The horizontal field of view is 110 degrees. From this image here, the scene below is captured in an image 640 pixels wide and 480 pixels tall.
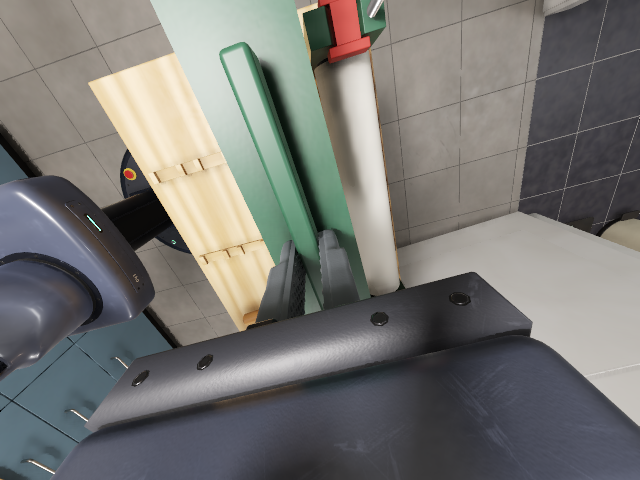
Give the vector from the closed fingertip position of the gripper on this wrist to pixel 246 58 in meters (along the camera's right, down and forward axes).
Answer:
(-0.025, -0.081, -0.062)

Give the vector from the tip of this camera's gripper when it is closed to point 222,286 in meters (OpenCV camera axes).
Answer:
(-0.223, 0.104, 0.370)

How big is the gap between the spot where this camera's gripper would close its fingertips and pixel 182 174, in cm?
36.0

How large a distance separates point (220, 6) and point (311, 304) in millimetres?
183

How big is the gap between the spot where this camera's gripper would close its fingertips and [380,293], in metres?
0.208

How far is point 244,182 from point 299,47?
0.245 ft

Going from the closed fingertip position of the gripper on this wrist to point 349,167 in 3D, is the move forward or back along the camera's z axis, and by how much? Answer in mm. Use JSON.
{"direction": "forward", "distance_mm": 93}

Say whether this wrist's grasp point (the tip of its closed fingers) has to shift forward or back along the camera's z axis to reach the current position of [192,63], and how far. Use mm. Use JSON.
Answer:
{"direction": "back", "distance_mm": 45}

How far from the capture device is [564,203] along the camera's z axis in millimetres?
1332

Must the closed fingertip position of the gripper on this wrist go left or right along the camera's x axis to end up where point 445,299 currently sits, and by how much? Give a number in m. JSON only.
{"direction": "right", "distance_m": 0.038}

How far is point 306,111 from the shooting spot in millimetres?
122

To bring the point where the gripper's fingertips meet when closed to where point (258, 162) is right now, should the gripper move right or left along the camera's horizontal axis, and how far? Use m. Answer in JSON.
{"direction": "left", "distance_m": 0.031}

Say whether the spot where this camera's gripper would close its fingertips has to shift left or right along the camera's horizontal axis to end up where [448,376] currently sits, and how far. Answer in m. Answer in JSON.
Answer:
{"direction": "right", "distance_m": 0.030}

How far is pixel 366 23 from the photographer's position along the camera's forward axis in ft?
0.576

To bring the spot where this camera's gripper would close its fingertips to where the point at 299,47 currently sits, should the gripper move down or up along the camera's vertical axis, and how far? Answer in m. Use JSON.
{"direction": "up", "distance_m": 0.099}

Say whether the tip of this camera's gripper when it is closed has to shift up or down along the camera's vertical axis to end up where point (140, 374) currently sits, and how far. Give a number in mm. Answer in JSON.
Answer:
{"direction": "down", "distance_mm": 35}

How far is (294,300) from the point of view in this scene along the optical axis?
10.5cm

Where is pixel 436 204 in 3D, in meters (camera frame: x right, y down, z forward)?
(0.677, -0.206, 1.303)

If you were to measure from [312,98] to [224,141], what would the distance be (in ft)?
0.179

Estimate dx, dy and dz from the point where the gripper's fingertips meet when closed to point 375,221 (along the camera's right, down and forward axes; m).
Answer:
(0.074, -0.028, 0.119)
